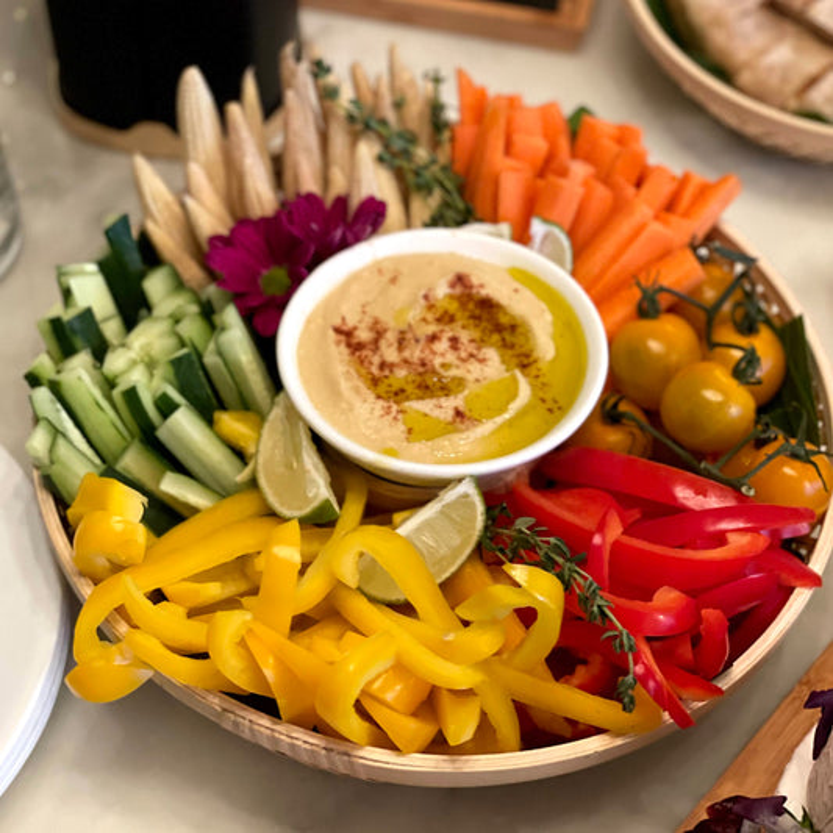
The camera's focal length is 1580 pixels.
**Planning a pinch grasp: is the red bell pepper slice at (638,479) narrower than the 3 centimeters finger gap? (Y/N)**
Y

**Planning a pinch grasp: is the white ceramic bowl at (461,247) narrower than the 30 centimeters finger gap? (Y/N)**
Y

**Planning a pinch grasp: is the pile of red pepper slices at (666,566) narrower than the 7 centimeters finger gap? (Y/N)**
N

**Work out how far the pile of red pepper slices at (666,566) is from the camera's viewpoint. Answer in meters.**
0.588 meters

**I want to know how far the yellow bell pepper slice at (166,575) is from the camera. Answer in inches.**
22.9 inches

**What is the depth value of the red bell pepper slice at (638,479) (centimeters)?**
62.4 centimeters

